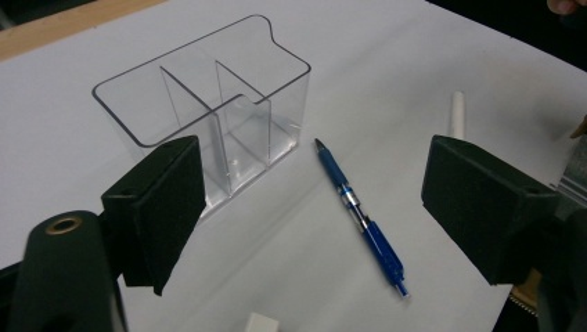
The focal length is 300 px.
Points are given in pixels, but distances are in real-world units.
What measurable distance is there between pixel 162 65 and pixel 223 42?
48 mm

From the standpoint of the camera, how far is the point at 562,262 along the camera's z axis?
0.211 ft

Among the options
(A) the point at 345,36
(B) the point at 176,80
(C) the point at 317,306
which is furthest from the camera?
(A) the point at 345,36

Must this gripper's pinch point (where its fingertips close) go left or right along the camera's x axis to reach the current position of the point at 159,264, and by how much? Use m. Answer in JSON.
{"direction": "left", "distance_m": 0.044}

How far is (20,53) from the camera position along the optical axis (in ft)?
1.20

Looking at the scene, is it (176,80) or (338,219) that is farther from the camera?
(338,219)

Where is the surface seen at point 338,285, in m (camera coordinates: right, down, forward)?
(0.032, 0.086, 0.216)

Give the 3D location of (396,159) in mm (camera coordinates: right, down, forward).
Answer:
(97, -6, 283)

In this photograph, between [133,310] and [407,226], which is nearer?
[133,310]

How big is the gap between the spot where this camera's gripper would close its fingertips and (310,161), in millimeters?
165

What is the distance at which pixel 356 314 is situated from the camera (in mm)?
206

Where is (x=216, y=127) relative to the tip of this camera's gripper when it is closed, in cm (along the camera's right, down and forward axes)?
(-5.5, -2.5, 6.5)

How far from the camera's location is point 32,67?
32.4cm

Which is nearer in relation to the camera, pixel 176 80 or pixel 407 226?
pixel 176 80

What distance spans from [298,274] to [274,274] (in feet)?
0.06

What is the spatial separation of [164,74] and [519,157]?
32.6 cm

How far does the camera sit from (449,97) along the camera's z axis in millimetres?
336

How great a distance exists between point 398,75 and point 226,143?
9.76 inches

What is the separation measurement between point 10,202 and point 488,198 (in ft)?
1.04

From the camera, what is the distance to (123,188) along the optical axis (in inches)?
2.76

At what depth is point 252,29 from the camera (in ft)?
0.75

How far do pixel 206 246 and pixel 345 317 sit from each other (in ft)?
0.37

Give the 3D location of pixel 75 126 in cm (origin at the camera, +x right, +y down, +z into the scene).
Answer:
(-20.7, -3.8, 28.3)

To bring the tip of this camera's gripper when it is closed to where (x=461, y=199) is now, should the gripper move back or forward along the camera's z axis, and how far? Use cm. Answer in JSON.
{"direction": "back", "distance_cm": 2.5}

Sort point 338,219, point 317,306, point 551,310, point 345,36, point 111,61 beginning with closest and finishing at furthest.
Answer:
1. point 551,310
2. point 317,306
3. point 338,219
4. point 111,61
5. point 345,36

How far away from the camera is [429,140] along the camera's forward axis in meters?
0.30

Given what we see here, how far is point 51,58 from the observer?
33.3cm
